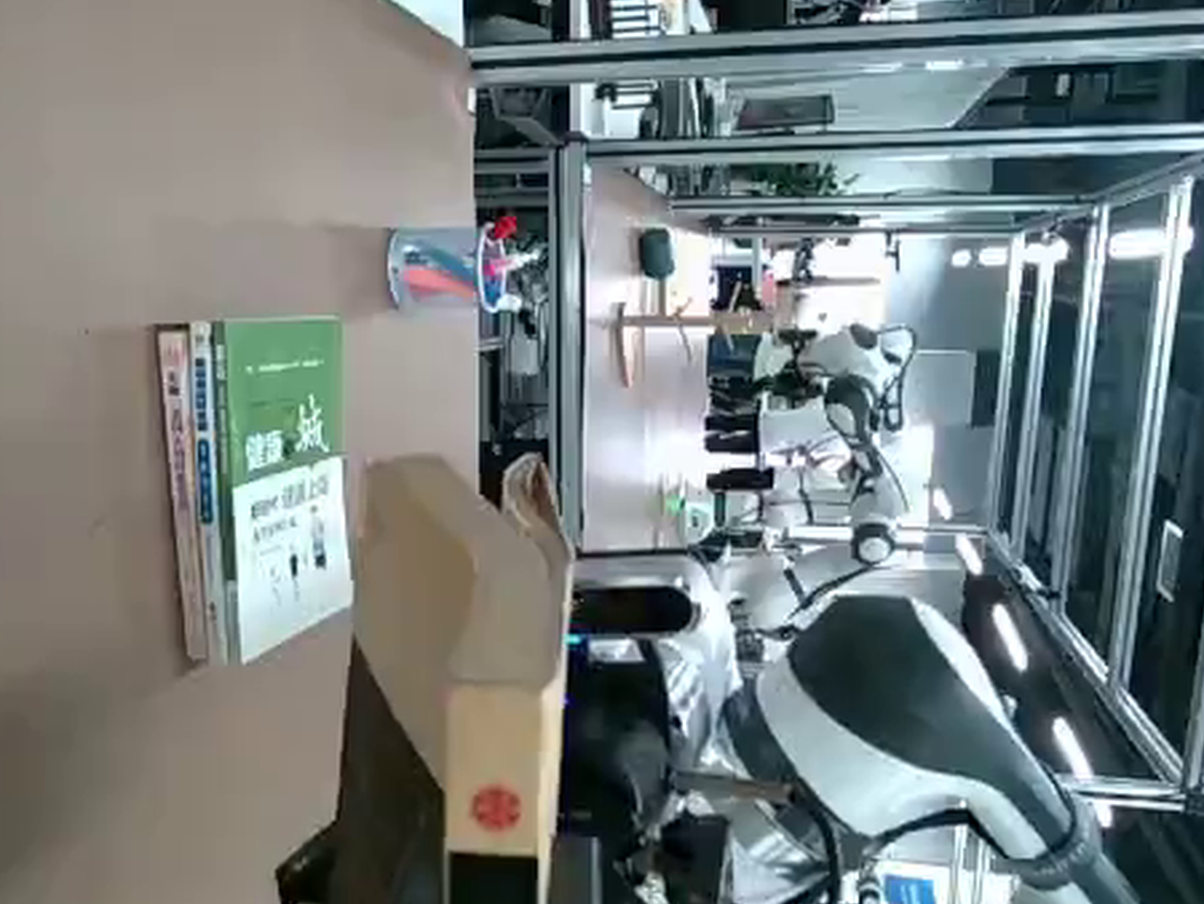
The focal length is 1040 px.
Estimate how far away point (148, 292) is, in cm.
66.9
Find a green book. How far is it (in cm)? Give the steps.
Location: (276, 365)
Endpoints: (276, 318), (289, 636)
Apparent size = sqrt((289 - 276)^2 + (636 - 318)^2) = 318 px
True size ≈ 23.6 cm
Distance from the camera = focal length * true size / apparent size = 1040 * 23.6 / 318 = 77.2 cm
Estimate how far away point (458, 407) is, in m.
1.283
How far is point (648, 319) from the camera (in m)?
2.363
